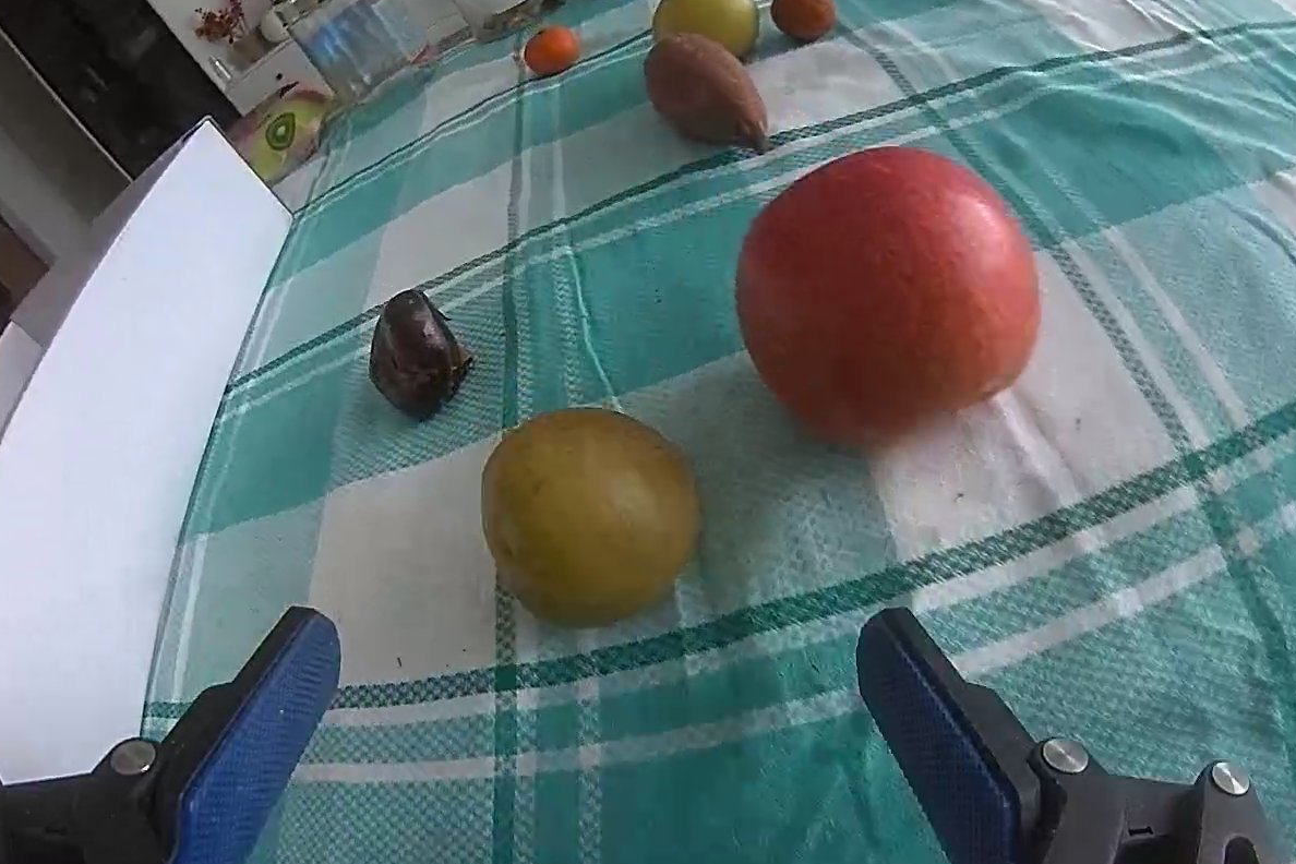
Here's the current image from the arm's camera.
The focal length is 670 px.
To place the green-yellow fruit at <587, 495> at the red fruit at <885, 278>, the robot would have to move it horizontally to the right in the image.
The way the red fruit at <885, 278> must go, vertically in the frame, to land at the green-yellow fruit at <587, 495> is down.
